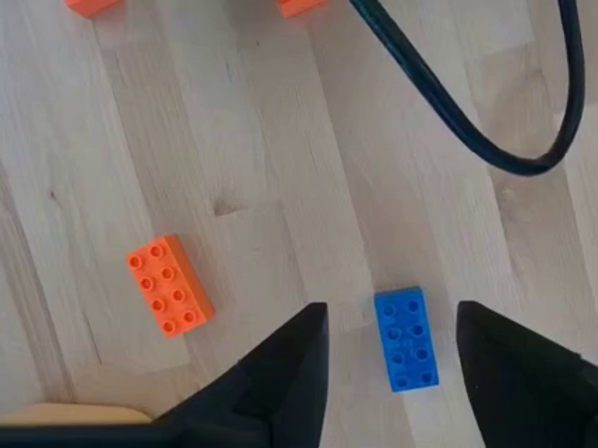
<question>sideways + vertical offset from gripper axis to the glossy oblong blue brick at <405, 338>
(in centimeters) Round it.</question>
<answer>Right by 3 cm and down by 10 cm.</answer>
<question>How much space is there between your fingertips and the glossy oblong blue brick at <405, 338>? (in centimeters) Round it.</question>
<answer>Approximately 20 cm.</answer>
